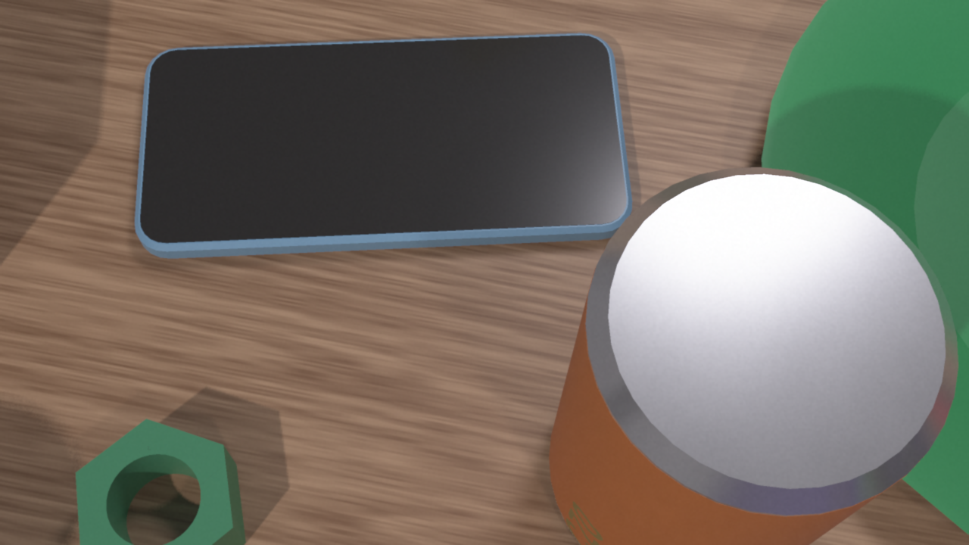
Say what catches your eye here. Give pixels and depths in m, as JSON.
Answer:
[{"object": "can", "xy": [749, 366], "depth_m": 0.224}, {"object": "phone", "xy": [381, 145], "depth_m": 0.360}]

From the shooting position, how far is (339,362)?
0.339 m

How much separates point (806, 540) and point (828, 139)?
0.151 metres

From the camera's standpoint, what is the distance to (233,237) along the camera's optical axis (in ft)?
1.135

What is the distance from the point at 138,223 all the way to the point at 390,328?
0.268 feet

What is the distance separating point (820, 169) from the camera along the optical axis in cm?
35.2

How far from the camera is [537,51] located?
1.231 feet

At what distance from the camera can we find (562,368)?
1.116 feet

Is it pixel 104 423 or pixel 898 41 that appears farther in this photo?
pixel 898 41

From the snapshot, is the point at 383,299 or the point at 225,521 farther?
the point at 383,299

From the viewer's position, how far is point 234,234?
34.6 cm

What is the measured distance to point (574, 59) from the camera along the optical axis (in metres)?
0.374

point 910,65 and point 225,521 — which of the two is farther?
point 910,65

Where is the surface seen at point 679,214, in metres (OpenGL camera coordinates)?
(0.040, 0.012, -0.238)

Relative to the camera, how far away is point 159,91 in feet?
1.201

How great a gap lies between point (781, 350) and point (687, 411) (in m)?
0.023

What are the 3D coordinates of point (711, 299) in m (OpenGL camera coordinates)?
(0.045, -0.005, -0.230)
